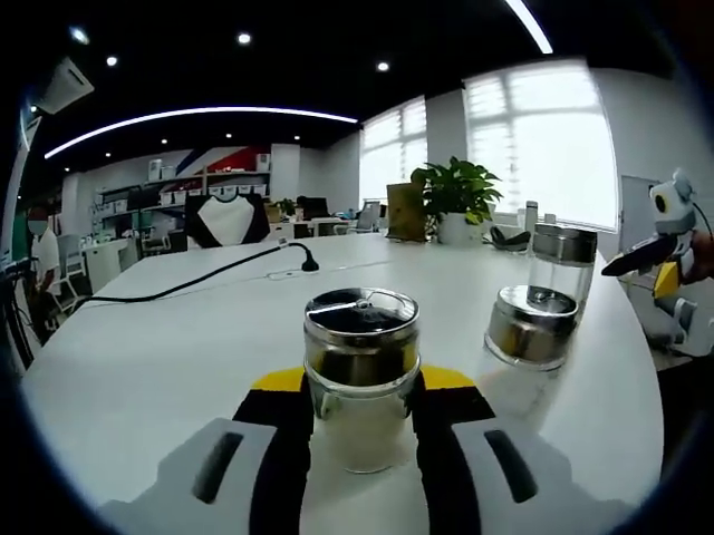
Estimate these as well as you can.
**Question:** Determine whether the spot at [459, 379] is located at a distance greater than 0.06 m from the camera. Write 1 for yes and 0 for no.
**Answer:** 1

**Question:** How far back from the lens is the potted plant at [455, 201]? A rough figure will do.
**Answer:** 0.8 m

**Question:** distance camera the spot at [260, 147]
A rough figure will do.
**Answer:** 4.4 m

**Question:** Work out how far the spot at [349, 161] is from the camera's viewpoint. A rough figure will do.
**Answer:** 4.5 m

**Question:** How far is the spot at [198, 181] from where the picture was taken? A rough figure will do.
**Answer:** 3.7 m

